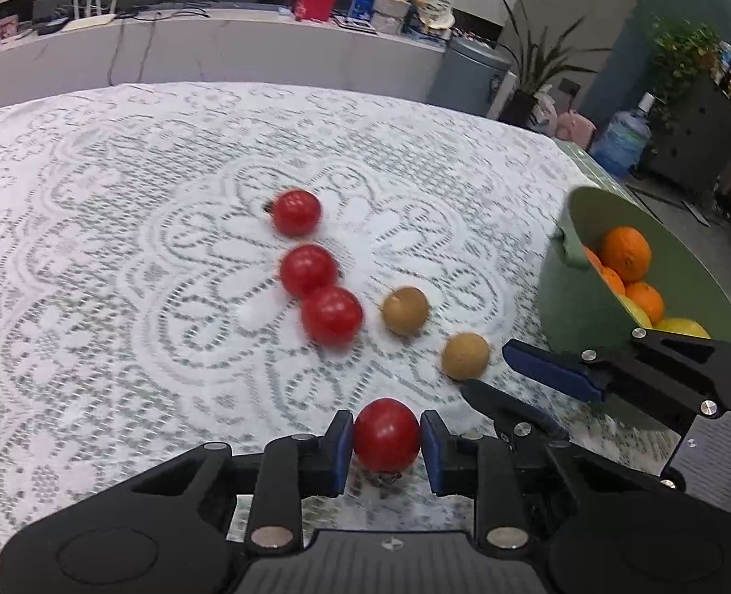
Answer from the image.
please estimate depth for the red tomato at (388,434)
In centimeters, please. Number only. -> 13.8
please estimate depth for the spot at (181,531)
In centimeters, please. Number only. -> 5.5
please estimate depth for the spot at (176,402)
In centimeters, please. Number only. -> 16.6
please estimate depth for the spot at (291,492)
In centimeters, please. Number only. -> 7.5
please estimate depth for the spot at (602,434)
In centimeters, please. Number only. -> 21.4
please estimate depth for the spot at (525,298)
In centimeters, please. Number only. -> 28.0
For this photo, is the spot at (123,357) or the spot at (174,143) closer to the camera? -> spot at (123,357)
